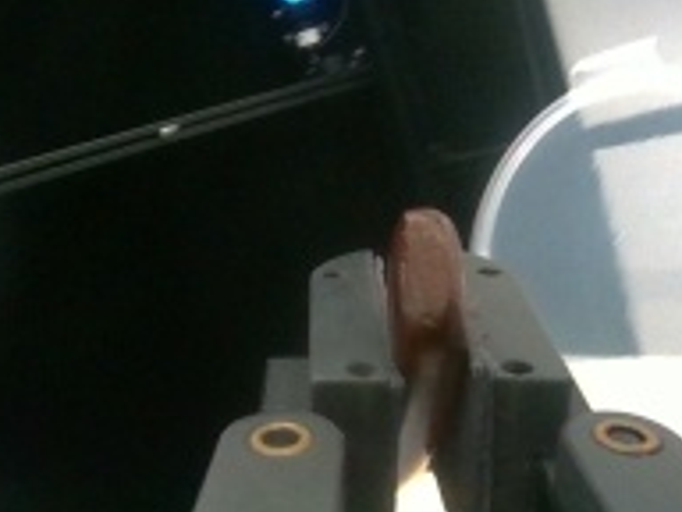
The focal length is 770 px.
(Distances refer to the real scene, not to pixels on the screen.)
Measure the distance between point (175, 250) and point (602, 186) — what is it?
1105 millimetres

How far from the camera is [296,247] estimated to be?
152.6cm

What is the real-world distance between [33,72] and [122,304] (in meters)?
0.399

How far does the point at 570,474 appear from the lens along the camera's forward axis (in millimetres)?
70

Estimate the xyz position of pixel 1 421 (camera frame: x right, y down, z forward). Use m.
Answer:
(-0.524, 0.256, 1.183)

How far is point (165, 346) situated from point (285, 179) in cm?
40.3

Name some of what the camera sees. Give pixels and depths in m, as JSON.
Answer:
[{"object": "lid", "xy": [651, 229], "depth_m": 0.321}, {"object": "spoon", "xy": [424, 289], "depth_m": 0.091}]

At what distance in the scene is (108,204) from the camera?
1296 mm

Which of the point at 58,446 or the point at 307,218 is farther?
the point at 307,218

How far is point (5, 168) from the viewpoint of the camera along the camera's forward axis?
3.923 feet

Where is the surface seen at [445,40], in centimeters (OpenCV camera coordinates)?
(22.4, -45.8, 165.9)

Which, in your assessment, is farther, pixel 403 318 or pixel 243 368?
pixel 243 368

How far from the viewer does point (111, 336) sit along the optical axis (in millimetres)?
1296

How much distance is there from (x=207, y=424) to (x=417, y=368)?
1.367 meters

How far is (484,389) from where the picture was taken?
0.258 feet

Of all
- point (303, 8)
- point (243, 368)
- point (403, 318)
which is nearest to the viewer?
point (403, 318)

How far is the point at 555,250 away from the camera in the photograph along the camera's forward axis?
362mm

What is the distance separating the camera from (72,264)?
1.257 meters
